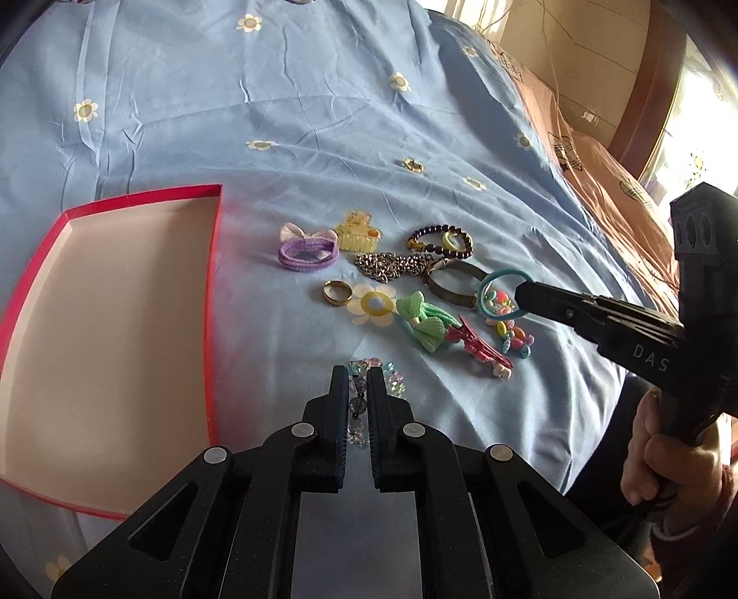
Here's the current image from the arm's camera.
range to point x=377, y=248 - 26.2 centimetres.
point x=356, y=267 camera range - 24.4 centimetres.
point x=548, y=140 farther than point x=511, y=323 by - 50.5 centimetres.
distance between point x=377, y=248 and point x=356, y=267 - 3.4 centimetres.
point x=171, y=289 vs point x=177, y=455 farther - Point x=171, y=289.
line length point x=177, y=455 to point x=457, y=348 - 19.7 centimetres.
